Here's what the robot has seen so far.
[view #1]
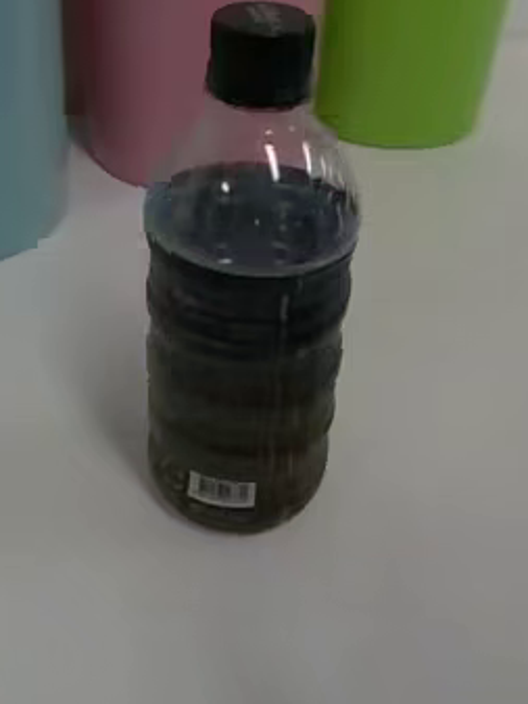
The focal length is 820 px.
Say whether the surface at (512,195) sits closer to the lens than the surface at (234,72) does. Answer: No.
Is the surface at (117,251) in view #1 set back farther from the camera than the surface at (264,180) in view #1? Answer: Yes.
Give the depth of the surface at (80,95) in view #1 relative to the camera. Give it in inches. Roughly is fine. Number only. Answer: 22
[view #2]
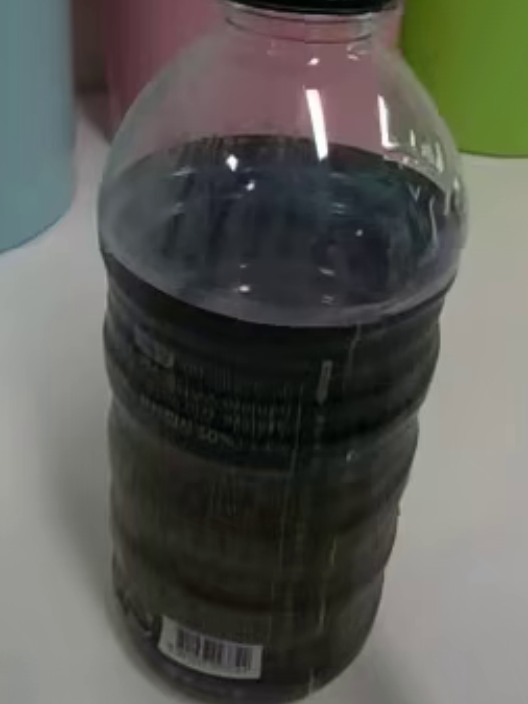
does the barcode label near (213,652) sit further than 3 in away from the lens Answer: Yes.
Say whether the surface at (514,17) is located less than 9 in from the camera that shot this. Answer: No.
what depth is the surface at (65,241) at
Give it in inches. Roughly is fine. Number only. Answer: 14
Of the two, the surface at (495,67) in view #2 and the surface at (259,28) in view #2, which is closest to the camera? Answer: surface at (259,28) in view #2
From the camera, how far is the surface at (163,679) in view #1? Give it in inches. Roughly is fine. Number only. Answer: 10
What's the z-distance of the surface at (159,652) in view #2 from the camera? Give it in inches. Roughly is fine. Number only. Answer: 8
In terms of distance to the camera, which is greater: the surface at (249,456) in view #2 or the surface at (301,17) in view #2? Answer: surface at (249,456) in view #2
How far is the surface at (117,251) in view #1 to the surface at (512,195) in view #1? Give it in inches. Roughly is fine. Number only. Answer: 10
